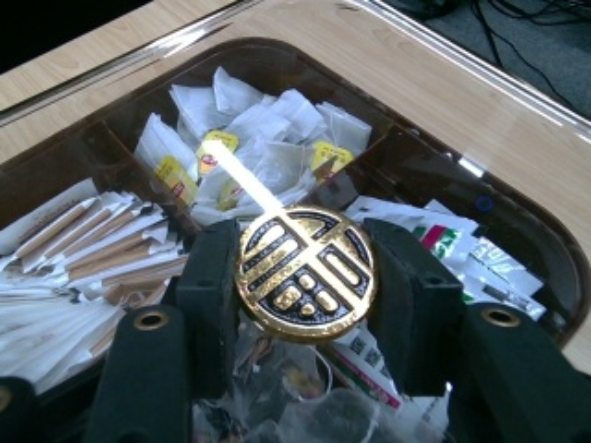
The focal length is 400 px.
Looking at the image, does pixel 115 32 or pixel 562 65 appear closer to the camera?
pixel 115 32

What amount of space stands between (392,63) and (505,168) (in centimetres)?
13.3

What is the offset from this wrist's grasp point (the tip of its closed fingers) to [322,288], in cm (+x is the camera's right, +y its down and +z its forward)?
(0.5, 0.8, -2.8)

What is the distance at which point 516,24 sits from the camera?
58.46 inches

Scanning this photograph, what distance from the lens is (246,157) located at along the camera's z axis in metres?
0.225

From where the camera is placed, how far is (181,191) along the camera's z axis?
23.6 cm

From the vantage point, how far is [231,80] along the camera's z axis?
278mm

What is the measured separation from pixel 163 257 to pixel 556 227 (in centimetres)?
18.9

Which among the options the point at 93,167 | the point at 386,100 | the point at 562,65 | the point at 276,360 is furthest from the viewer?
the point at 562,65

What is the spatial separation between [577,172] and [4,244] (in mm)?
371

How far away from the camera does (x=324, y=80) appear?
26.0 cm

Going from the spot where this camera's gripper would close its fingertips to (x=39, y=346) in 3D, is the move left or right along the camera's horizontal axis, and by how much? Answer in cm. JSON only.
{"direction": "left", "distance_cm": 11.4}

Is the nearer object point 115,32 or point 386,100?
point 386,100

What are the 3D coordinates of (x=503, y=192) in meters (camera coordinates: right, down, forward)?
(0.104, -0.014, 0.210)

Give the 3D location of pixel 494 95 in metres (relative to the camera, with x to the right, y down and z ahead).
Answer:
(0.160, -0.103, 0.337)

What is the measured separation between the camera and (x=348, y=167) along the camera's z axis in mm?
230

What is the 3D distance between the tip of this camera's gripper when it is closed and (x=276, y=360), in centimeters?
7.7

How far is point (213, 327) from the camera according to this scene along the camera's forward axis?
69 mm

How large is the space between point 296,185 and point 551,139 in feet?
0.703

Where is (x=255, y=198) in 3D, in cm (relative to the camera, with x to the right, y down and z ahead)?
(-2.2, -1.3, 22.1)

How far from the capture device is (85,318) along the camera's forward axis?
6.93 inches

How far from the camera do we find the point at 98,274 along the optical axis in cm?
19.3

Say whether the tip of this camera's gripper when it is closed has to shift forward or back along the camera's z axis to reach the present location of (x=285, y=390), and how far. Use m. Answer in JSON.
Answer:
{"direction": "forward", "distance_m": 0.050}

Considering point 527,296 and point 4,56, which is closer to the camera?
point 527,296

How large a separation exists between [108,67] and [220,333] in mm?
359

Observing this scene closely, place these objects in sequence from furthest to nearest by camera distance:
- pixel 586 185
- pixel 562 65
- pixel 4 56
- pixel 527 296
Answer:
pixel 562 65 > pixel 4 56 > pixel 586 185 > pixel 527 296

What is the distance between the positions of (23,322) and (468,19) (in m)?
1.702
